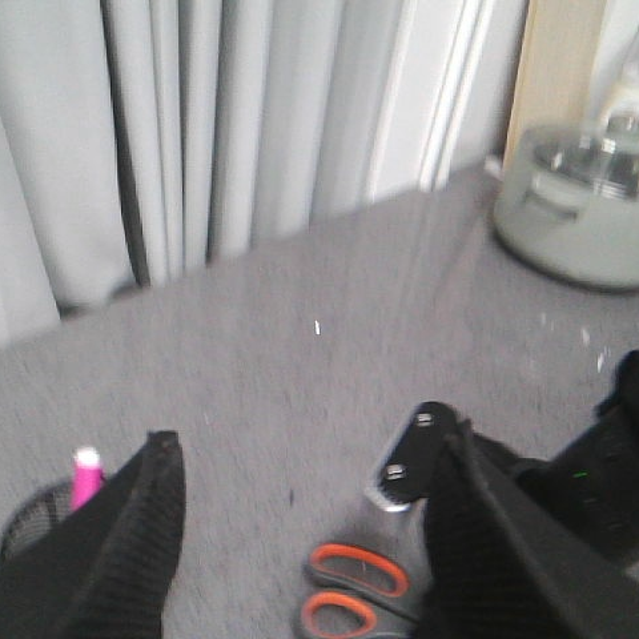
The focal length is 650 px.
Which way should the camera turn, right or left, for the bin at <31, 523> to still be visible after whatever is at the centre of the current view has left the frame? Left
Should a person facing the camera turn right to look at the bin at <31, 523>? Yes
